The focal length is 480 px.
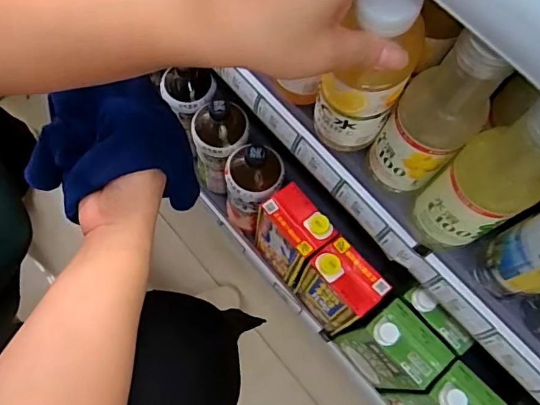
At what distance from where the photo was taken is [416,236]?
1.520 ft

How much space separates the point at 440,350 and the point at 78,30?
51.9 centimetres

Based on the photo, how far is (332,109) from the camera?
39.4cm

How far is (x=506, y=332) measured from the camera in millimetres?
443

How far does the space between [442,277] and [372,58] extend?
247 millimetres

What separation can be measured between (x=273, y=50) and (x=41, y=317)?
0.229 m

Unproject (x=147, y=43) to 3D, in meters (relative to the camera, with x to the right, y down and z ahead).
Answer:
(-0.066, -0.085, 0.251)

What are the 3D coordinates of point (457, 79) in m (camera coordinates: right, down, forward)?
(0.127, -0.084, 0.335)

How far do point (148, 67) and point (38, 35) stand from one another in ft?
0.196

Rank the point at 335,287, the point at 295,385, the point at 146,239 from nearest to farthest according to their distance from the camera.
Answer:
1. the point at 146,239
2. the point at 335,287
3. the point at 295,385

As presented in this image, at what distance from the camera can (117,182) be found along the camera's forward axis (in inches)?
13.44

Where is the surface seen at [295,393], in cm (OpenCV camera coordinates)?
(4.5, 33.6, 84.6)

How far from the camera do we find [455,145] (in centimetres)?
37.5

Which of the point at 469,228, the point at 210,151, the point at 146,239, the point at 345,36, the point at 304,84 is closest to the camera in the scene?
the point at 345,36

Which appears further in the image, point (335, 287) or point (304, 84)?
point (335, 287)

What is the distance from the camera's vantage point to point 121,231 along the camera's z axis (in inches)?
13.71

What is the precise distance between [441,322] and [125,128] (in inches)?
17.45

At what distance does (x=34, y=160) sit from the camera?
397 mm

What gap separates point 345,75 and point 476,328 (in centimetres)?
27.6

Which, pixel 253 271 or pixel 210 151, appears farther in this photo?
pixel 253 271

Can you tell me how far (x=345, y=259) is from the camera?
60.7 cm

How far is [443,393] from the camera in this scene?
0.553 meters

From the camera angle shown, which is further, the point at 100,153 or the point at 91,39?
the point at 100,153
